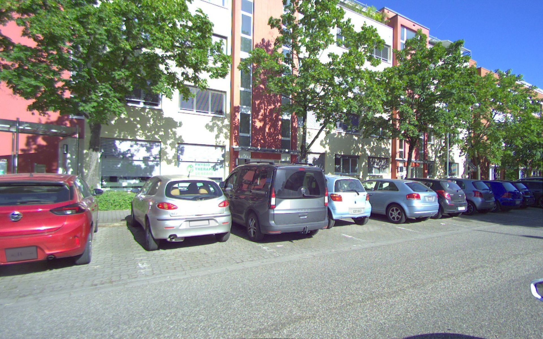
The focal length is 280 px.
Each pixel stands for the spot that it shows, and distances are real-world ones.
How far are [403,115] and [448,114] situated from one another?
412 centimetres

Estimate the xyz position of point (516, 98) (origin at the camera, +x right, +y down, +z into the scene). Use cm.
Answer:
(1940, -565, 2223)

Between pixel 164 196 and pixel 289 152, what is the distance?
593 inches

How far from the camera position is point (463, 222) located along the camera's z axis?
9521 millimetres

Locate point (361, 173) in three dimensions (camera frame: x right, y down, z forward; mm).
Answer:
(7664, 179, 24281)

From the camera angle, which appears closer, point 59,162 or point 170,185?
point 170,185

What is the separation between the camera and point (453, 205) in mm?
10365

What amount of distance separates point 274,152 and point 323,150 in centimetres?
501

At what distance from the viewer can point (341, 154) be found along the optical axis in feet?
76.2

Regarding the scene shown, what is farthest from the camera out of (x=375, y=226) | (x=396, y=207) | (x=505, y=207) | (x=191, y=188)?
(x=505, y=207)

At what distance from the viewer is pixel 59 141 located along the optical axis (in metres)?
16.1

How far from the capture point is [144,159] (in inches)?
618

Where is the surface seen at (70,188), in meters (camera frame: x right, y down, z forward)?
(-3.34, 0.27, 4.58)

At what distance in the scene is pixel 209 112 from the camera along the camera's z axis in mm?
17266

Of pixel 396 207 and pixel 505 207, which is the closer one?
pixel 396 207

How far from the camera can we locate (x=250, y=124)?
18.3m

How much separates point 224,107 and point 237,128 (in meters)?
1.57

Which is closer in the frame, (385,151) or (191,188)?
(191,188)

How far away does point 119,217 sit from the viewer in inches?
313

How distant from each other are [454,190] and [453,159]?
84.1 feet

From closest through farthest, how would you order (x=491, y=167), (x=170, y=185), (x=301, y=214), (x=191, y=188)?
(x=170, y=185)
(x=301, y=214)
(x=191, y=188)
(x=491, y=167)

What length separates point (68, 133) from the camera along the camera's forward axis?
17083 millimetres

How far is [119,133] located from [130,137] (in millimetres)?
602
